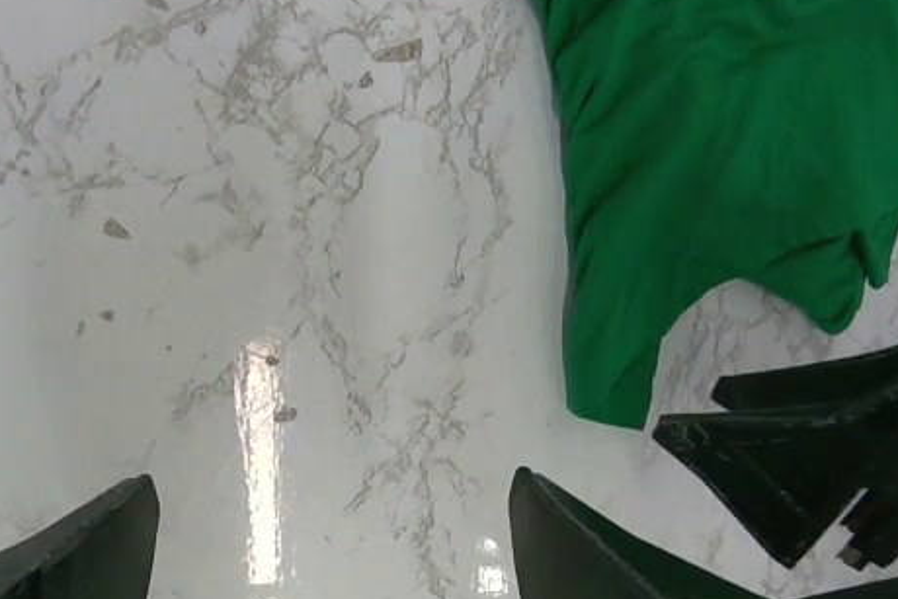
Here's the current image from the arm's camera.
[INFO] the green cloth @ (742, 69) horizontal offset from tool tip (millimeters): right 203
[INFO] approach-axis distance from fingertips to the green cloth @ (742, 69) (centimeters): 28.4
